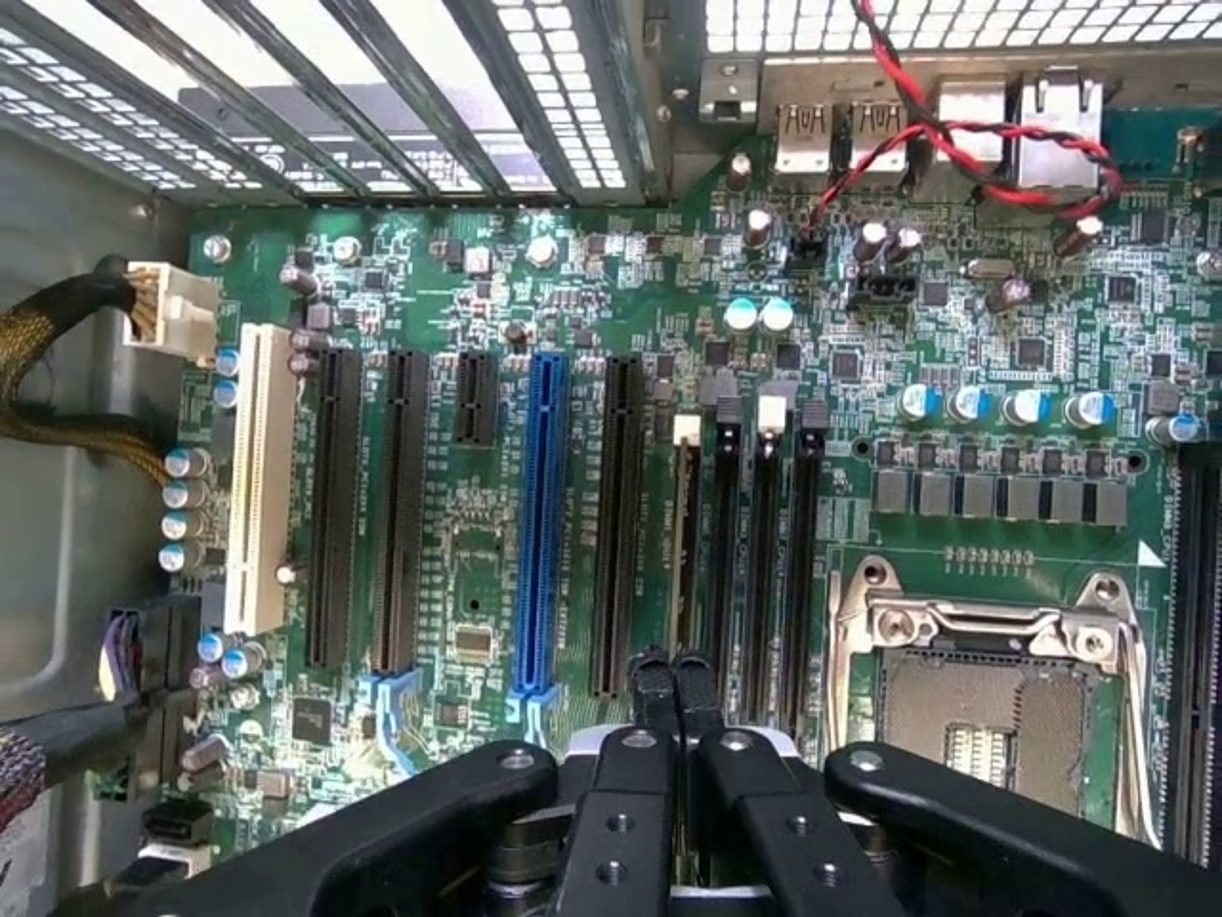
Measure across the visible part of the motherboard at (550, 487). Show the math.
True size ≈ 27.0 cm
Endpoints: (169, 494), (1181, 478)
Size in pixels = √((1181 - 169)² + (494 - 478)²) = 1012 px
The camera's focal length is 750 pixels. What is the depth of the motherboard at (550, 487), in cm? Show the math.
Depth = focal length · true size / size in pixels = 750 · 27.0 / 1012 = 20.0 cm
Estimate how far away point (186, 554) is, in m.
0.215
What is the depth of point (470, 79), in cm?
14.6
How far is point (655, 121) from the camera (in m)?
0.174
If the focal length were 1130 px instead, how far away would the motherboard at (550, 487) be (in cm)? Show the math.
Depth = focal length · true size / size in pixels = 1130 · 27.0 / 1012 = 30.1 cm
